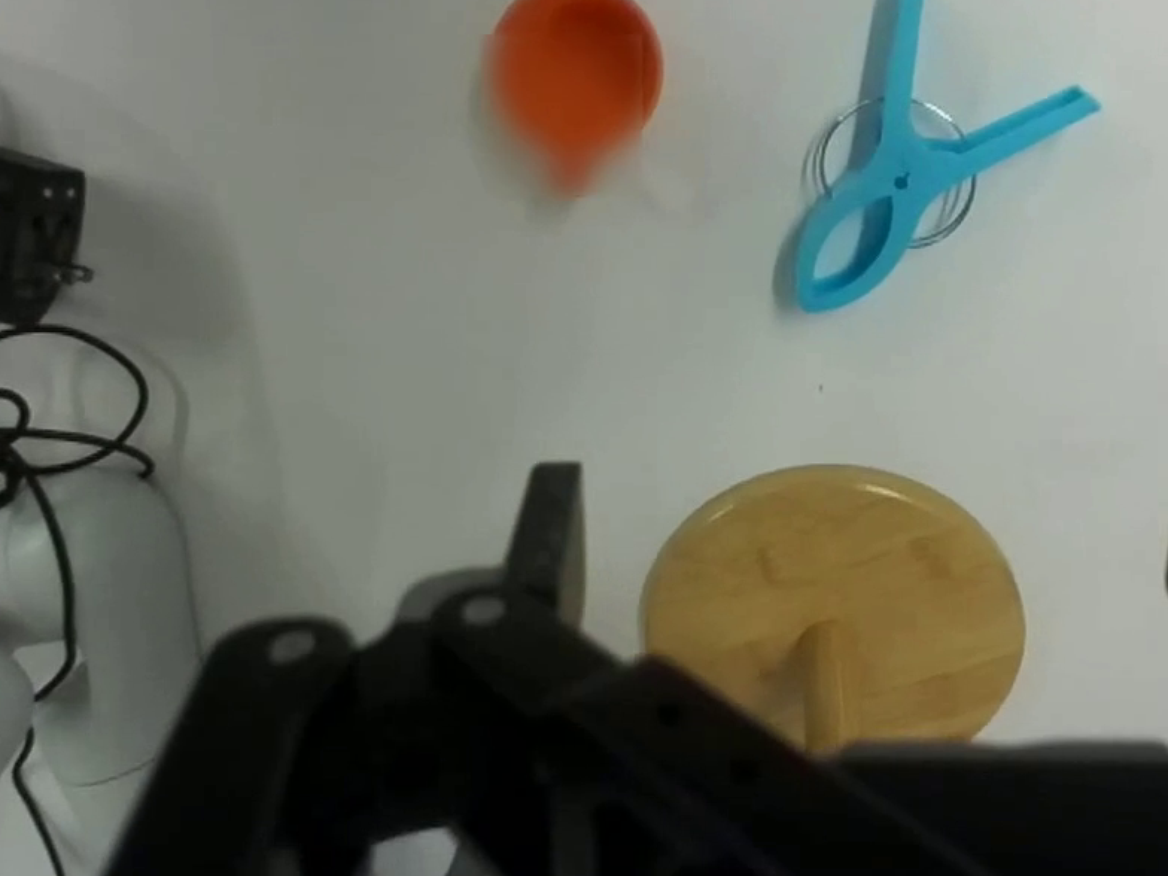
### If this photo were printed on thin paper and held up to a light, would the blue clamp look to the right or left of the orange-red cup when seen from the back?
Left.

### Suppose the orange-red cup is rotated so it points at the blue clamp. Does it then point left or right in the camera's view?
Right.

